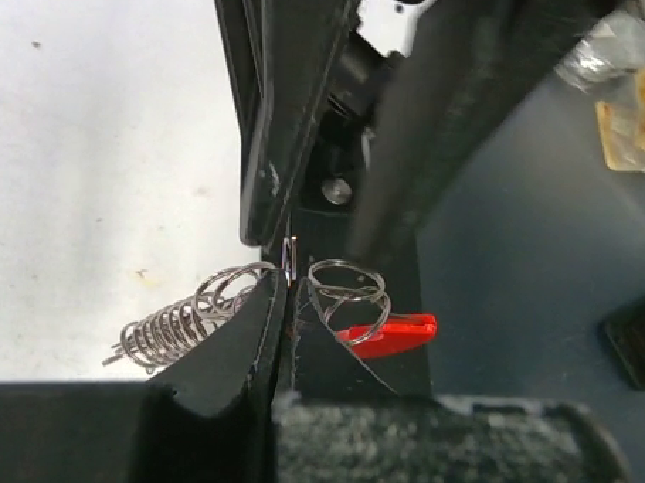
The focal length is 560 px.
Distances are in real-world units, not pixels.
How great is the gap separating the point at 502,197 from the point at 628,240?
17.8cm

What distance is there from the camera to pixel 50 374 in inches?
17.22

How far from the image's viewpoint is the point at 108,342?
1.509 ft

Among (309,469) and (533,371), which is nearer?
(309,469)

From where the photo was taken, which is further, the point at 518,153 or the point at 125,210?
the point at 518,153

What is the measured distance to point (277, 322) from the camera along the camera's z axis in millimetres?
107

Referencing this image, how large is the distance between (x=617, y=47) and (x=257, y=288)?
2.506 feet

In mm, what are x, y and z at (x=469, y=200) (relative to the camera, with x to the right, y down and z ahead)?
(167, -47, 635)

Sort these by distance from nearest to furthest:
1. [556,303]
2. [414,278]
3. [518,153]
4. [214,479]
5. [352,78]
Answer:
1. [214,479]
2. [352,78]
3. [414,278]
4. [556,303]
5. [518,153]

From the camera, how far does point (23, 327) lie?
0.443m

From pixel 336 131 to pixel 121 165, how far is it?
0.217 meters

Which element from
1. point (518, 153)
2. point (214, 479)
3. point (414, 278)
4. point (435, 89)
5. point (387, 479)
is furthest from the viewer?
point (518, 153)

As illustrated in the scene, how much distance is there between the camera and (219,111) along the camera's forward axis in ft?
1.886

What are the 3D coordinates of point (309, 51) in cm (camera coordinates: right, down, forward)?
(-0.3, -3.9, 11.3)

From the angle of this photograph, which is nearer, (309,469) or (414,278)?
(309,469)

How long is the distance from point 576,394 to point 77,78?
0.599 metres

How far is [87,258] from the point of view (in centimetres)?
47.8

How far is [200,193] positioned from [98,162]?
0.324ft

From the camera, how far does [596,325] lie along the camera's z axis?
62.7 centimetres

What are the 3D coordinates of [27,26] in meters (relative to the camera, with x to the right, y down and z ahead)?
(-0.296, -0.216, 0.540)

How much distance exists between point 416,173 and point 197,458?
0.084 meters

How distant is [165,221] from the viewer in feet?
1.684

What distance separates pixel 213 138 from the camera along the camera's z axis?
0.561 meters
